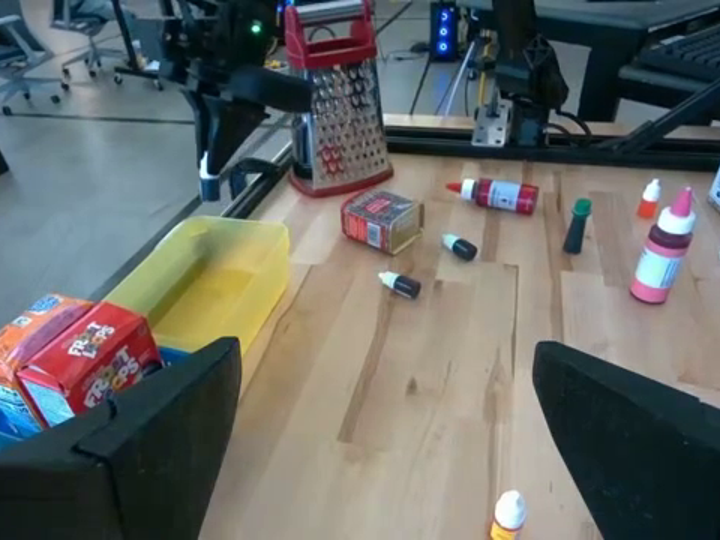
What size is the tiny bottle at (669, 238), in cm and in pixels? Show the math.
True span ~ 10.1 cm
Opposite edges: (645, 302), (688, 188)
Apparent span = sqrt((688 - 645)**2 + (302 - 188)**2) = 122 px
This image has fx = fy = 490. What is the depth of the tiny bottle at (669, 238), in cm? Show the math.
Distance from the camera = focal length * true span / apparent span = 490 * 10.1 / 122 = 40.6 cm
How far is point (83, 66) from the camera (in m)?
3.652
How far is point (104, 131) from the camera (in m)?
2.774
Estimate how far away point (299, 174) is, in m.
0.613
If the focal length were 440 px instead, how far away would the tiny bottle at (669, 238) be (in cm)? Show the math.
Distance from the camera = focal length * true span / apparent span = 440 * 10.1 / 122 = 36.4 cm
